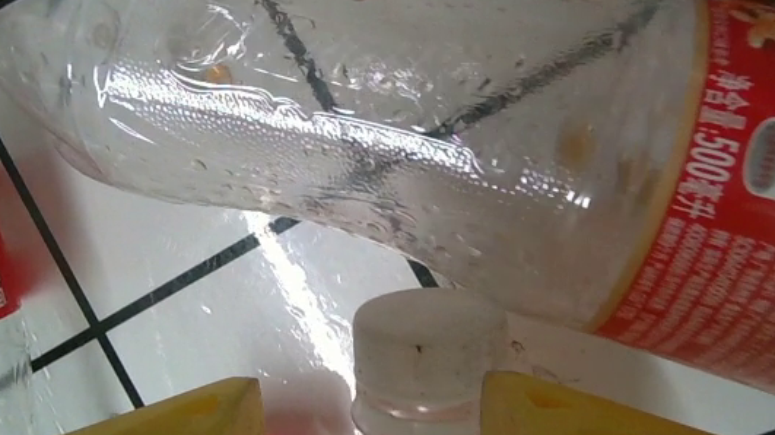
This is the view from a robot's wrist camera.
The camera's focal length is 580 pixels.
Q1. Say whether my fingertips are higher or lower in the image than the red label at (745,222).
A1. In the image, the fingertips appear lower than the red label at (745,222).

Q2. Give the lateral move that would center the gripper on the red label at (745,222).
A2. Looks like 4.8 cm right.

